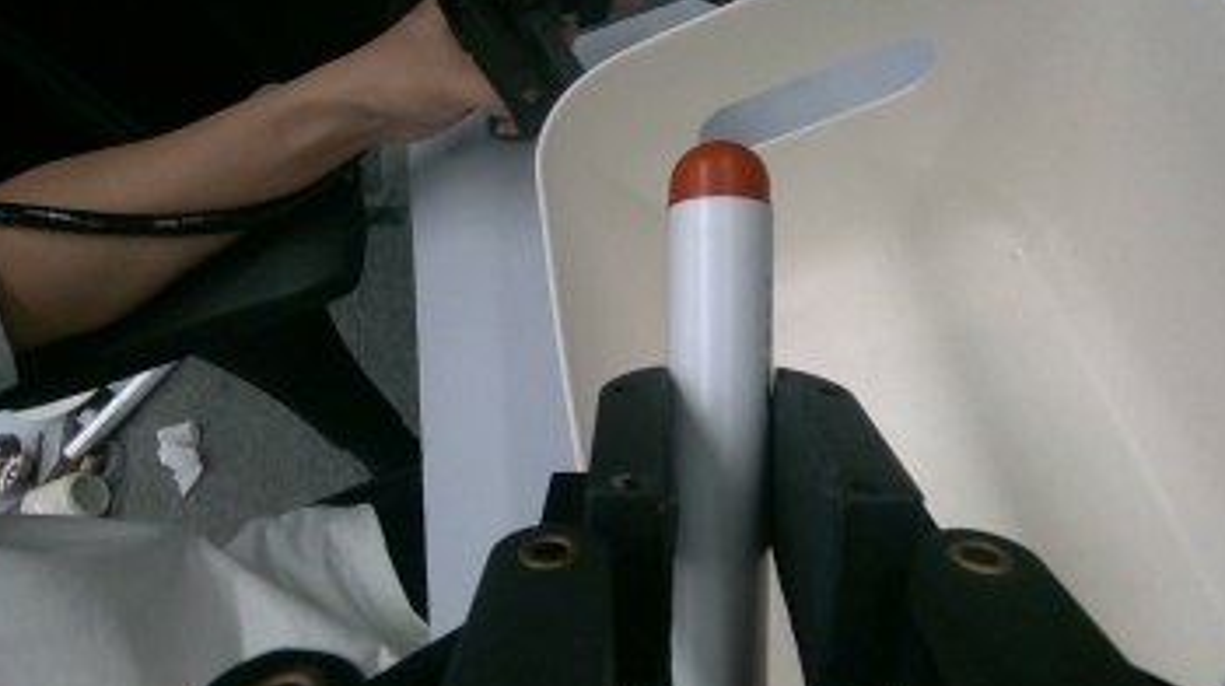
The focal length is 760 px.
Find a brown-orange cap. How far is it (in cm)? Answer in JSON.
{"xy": [719, 173], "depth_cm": 9.8}
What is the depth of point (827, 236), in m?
0.328
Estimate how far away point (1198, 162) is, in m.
0.226
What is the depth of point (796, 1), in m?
0.231
